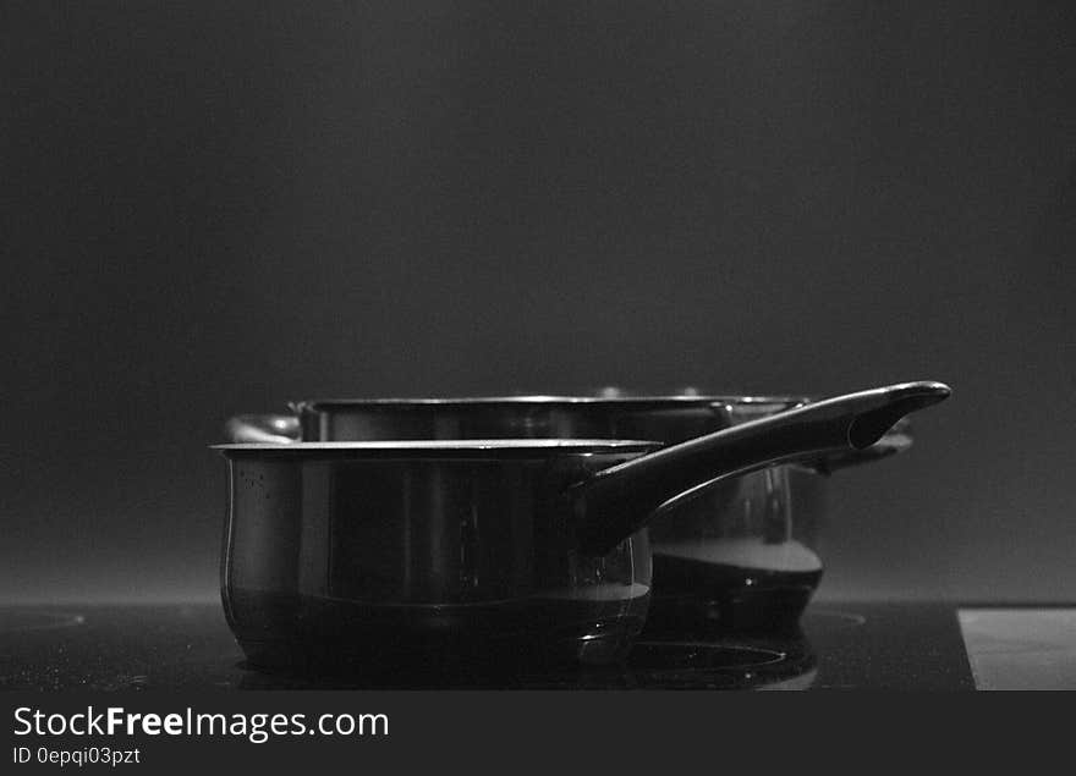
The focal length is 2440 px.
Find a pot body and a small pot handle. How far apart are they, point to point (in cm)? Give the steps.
Pot body: pixel (692, 537), depth ~ 100.3 cm
Small pot handle: pixel (737, 456), depth ~ 83.3 cm
Gap in the image plane ~ 3.8 cm
Depth gap = 100.3 - 83.3 = 17.0 cm
Total distance = sqrt(gap in the image plane**2 + depth gap**2) = sqrt(3.8**2 + 17.0**2) = 17.4 cm
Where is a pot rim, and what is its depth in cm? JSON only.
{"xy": [553, 401], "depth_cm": 96.8}
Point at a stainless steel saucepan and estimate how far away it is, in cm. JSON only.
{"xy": [486, 534], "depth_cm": 83.8}
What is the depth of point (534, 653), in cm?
84.9
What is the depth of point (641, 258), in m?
1.300
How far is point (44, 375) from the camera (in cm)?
131.5
